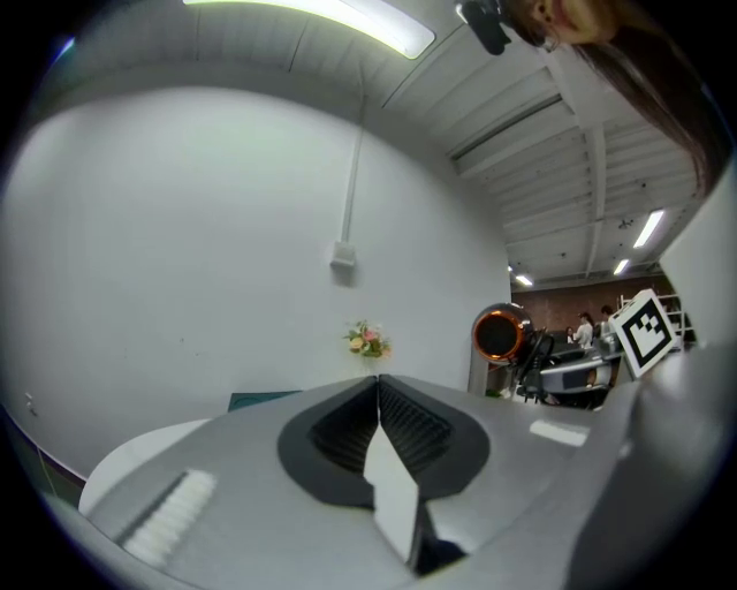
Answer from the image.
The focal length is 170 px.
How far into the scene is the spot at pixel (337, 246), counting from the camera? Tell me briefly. Maybe 61 centimeters.
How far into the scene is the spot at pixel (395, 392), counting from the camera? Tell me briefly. Maybe 9 centimeters.
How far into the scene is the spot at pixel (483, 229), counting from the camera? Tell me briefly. Maybe 132 centimeters.
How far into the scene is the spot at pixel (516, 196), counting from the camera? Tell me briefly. Maybe 150 centimeters.
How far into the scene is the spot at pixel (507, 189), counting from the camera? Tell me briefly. Maybe 145 centimeters.
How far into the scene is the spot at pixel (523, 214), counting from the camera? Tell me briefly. Maybe 173 centimeters.
